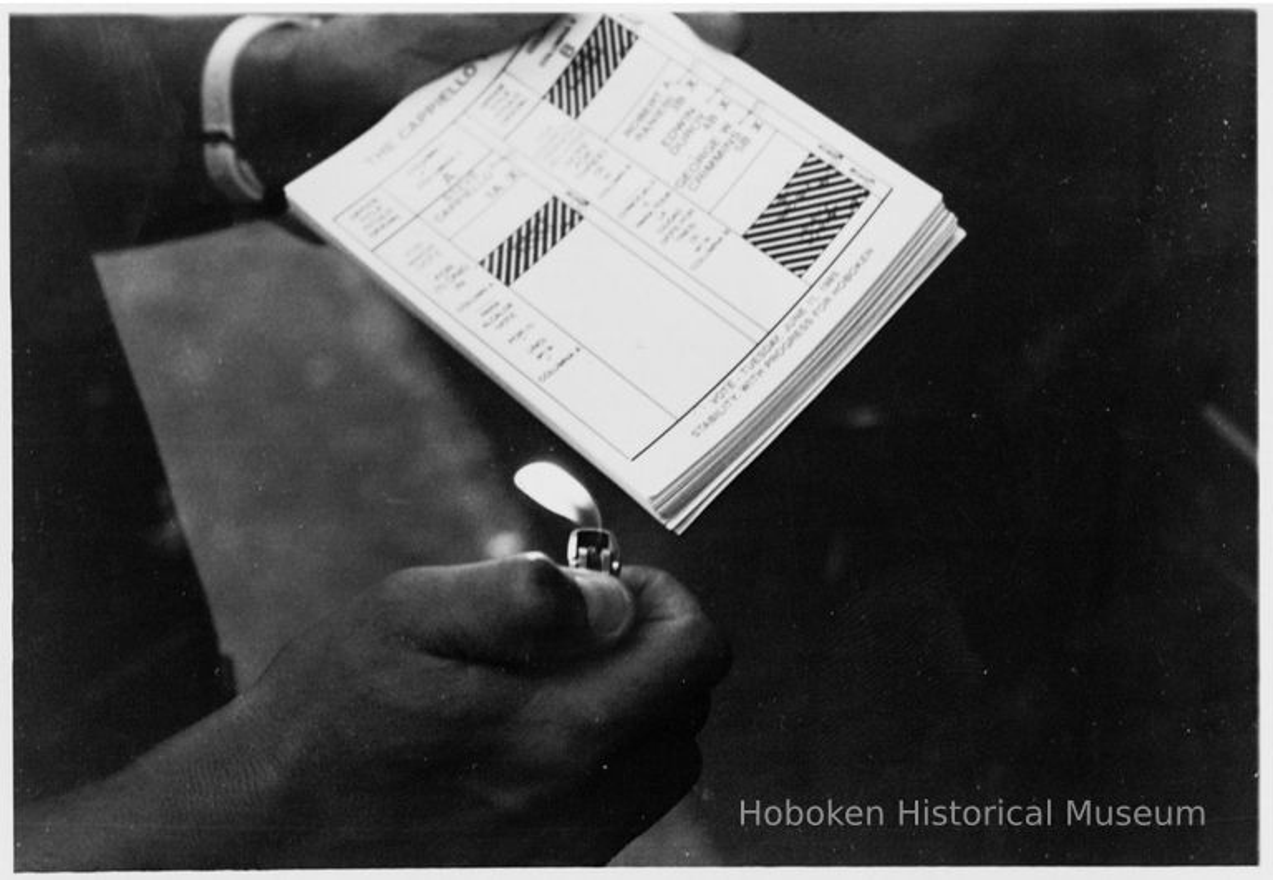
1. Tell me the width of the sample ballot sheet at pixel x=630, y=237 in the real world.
13.9 cm.
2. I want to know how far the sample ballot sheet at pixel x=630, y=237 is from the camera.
67.2 cm.
